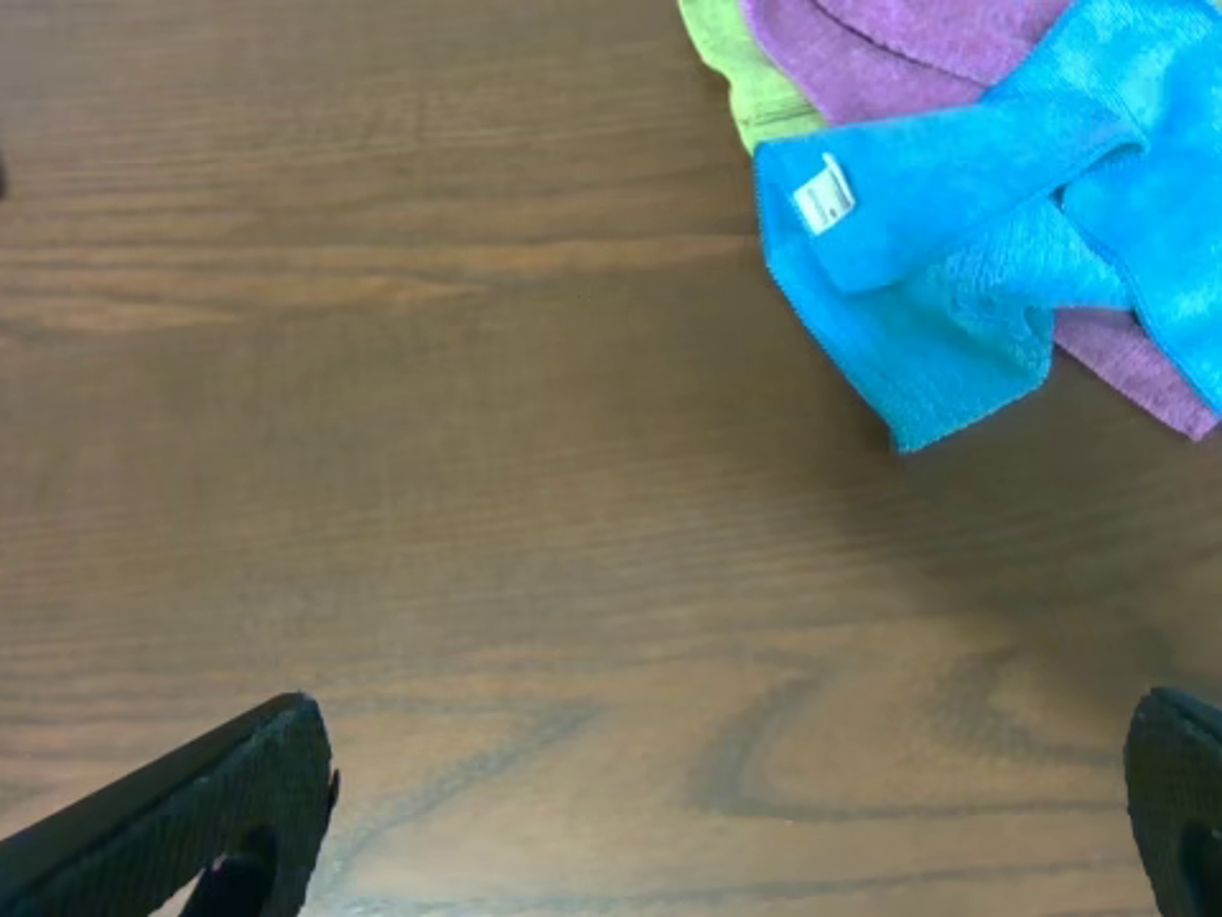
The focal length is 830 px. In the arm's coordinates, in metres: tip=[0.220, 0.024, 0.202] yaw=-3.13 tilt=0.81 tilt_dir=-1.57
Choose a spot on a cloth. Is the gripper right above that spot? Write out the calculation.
Cloth: at (1144, 182)
Going straight down, the gripper lands at: (710, 776)
Offset right in the image ≈ 0.186 m
Offset up in the image ≈ 0.240 m
Image right, in the arm's axes = (cos(yaw), sin(yaw)) = (cos(-3.13), sin(-3.13)) = (-1.000, -0.012)
Image up, in the arm's axes = (-sin(yaw), cos(yaw)) = (0.012, -1.000)
Move = offset right × image right + offset up × image up = 0.186 × (-1.000, -0.012) + 0.240 × (0.012, -1.000) = (-0.183, -0.242) m
New position = tip + move = (0.220, 0.024) + (-0.183, -0.242) = (0.037, -0.218) m
Length of the move = √((-0.183)² + (-0.242)²) = 0.303 m
Lined up (within 0.02 m)? 0.303 ≥ 0.02, so no
